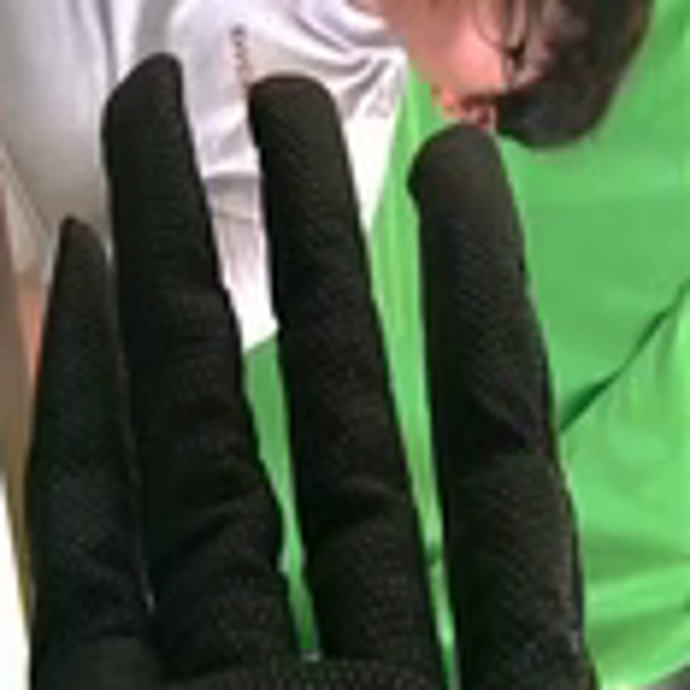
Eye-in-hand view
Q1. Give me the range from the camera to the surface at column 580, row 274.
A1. 1.528 meters.

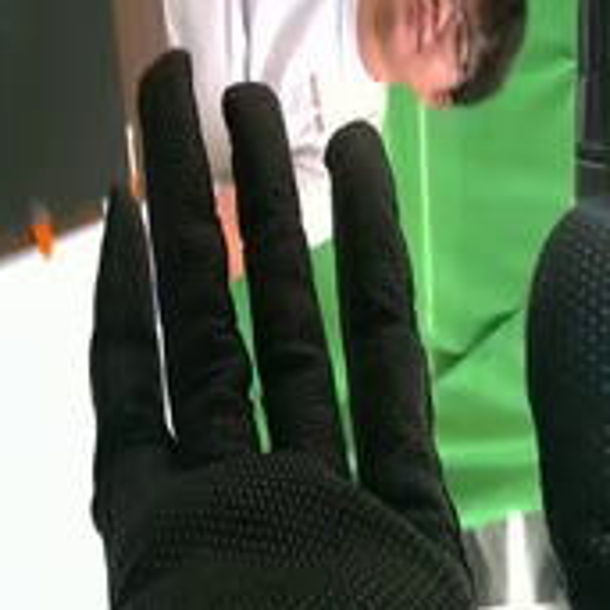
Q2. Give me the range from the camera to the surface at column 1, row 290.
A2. 0.189 meters.

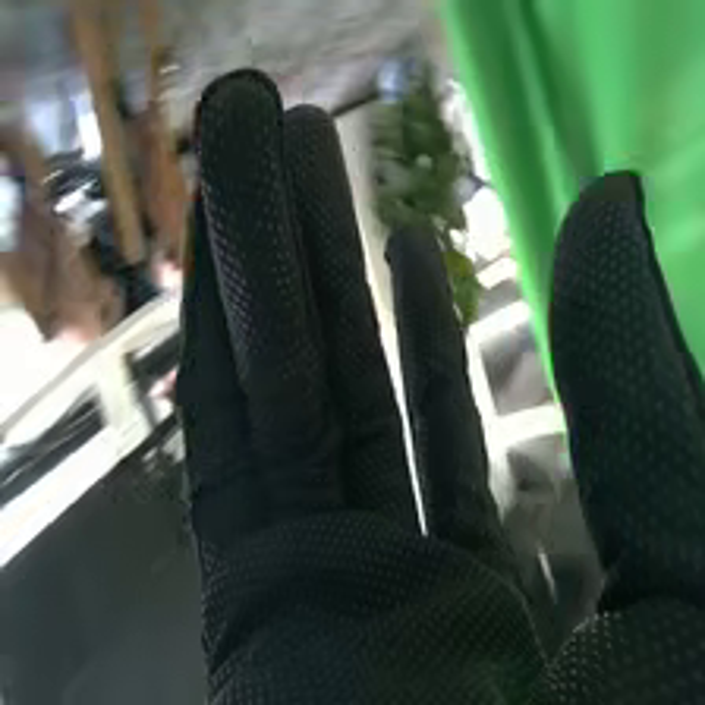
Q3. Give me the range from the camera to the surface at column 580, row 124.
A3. 1.122 meters.

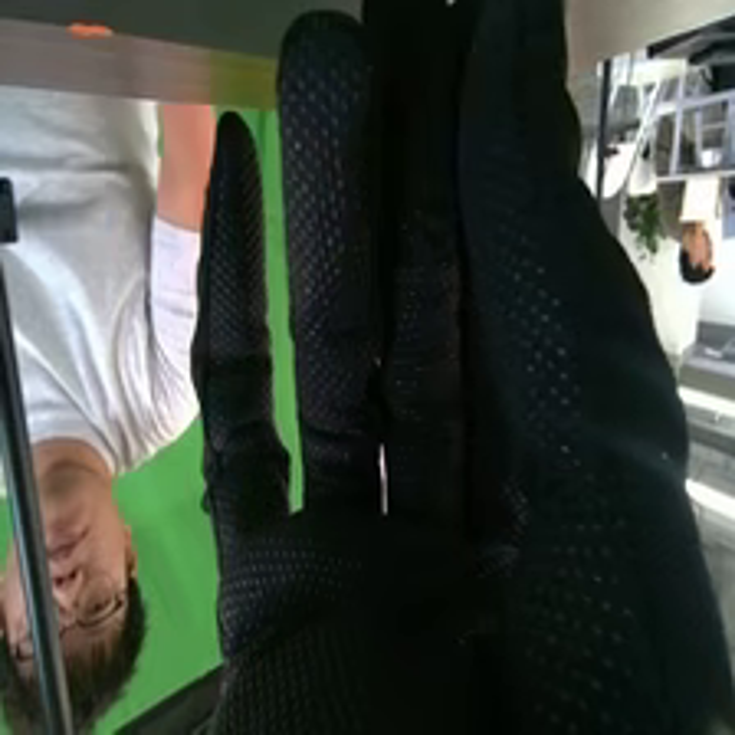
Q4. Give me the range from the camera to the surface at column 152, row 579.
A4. 1.329 meters.

